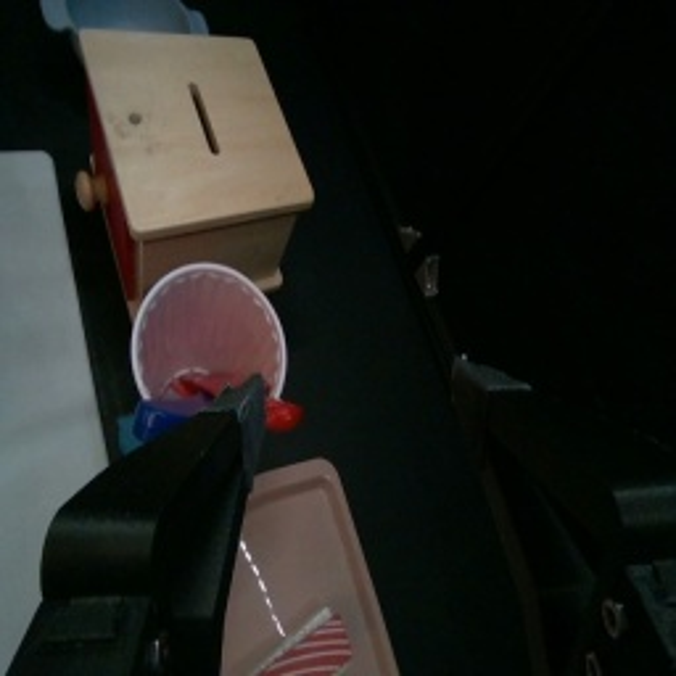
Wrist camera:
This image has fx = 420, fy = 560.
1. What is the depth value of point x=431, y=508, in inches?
It's roughly 15.8 in from the lens.
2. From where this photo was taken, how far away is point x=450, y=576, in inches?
Roughly 15.1 in from the viewpoint.
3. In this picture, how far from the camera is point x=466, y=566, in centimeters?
About 39.3 cm from the camera.
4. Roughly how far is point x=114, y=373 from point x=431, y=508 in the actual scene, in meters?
Best guess: 0.297 m.
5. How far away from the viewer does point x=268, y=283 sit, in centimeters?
That's 41.3 cm.
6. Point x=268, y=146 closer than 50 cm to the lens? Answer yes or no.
Yes.
